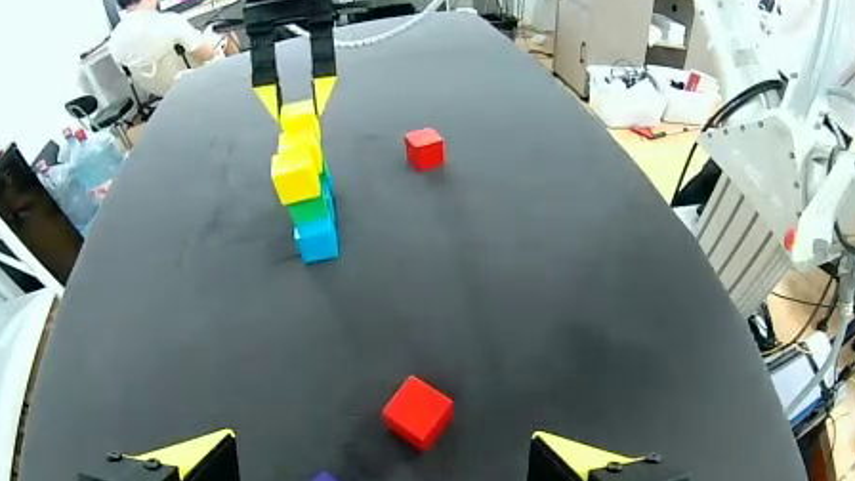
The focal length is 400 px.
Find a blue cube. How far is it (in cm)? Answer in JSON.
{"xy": [313, 235], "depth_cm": 31.9}
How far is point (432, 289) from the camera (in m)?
0.308
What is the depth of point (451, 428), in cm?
24.2
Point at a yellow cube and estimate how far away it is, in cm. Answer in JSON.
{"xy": [292, 168], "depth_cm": 28.1}
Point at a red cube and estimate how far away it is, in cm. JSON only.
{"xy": [420, 411], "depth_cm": 22.4}
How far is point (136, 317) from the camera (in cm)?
33.5
